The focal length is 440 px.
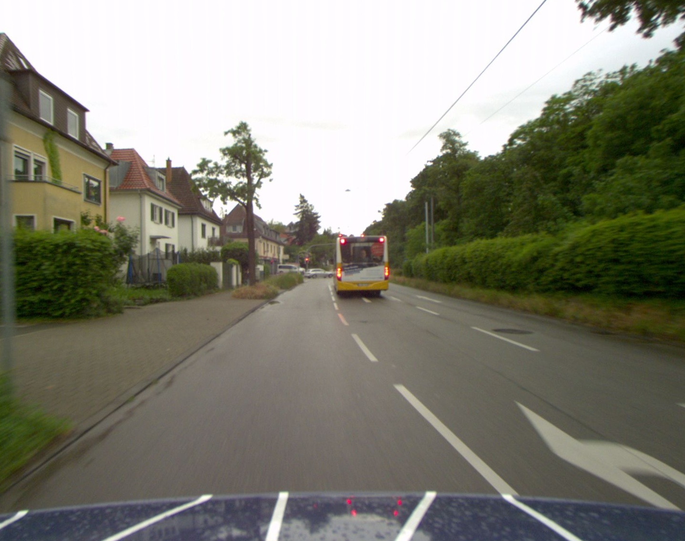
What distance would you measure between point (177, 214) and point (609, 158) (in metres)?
30.7

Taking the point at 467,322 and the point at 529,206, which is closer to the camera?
the point at 467,322

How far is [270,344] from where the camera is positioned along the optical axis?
30.8 feet

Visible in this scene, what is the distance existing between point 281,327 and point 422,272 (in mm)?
23225

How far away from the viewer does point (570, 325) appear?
469 inches

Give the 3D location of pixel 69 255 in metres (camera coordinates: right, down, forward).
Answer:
(-7.71, -0.44, 11.29)

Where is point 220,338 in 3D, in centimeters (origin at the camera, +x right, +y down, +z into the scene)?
(-296, 161, 1004)

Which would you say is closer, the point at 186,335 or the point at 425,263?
the point at 186,335

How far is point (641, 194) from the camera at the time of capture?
18.8 m

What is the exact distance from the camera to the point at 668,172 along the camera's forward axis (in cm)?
2052

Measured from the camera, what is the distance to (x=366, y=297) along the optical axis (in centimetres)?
2197

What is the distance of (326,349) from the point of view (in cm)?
861

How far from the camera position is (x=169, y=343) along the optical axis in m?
8.92

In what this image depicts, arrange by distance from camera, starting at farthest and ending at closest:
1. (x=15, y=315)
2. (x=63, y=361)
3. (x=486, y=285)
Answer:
(x=486, y=285) → (x=15, y=315) → (x=63, y=361)

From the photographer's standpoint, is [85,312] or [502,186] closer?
[85,312]

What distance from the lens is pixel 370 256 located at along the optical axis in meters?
21.8

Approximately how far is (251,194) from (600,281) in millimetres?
14826

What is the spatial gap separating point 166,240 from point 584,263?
2978 centimetres

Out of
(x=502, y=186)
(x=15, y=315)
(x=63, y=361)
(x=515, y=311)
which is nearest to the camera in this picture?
(x=63, y=361)

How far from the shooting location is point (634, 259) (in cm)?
1059

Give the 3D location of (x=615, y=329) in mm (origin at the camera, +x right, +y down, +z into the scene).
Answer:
(6130, 1364, 10976)

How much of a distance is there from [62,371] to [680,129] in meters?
25.9

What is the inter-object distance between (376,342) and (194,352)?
12.4 ft
